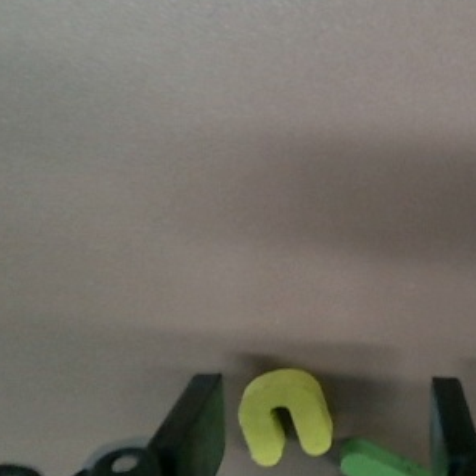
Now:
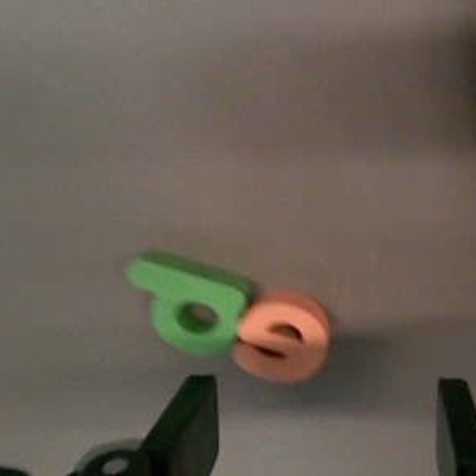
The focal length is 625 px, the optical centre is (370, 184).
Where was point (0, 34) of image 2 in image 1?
[280, 231]
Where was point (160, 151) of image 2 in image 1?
[395, 353]
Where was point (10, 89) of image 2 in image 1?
[273, 278]
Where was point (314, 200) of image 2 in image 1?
out of view
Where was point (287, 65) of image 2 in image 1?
out of view
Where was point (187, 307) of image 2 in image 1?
out of view
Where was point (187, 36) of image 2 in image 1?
[450, 259]
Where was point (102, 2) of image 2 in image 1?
[381, 219]
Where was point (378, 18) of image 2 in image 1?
out of view
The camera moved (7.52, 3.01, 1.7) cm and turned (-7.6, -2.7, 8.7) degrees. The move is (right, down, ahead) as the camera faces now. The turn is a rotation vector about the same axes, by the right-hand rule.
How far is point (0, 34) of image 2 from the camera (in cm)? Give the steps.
Match in image 1: (280, 231)
Lens distortion: small
Without the rotation = (280, 231) rotated by (7.6, 2.7, -8.7) degrees = (312, 159)
Shift in x = 312 − 0 = 312 px
Pixels from centre = 312 − 370 = -58 px
Depth = (focal length × move right − pixels from centre × move ahead) ÷ shift = (625 × 7.52 − (-58) × 1.7) ÷ 312 = (4700 − (-98.6)) ÷ 312 = 4798.6 ÷ 312 = 15.4 cm
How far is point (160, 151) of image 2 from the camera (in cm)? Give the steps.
Match in image 1: (395, 353)
Lens distortion: small
Without the rotation = (395, 353) rotated by (7.6, 2.7, -8.7) degrees = (442, 260)
Shift in x = 442 − 160 = 282 px
Pixels from centre = 442 − 370 = 72 px
Depth = (focal length × move right − pixels from centre × move ahead) ÷ shift = (625 × 7.52 − 72 × 1.7) ÷ 282 = (4700 − 122.4) ÷ 282 = 4577.6 ÷ 282 = 16.2 cm
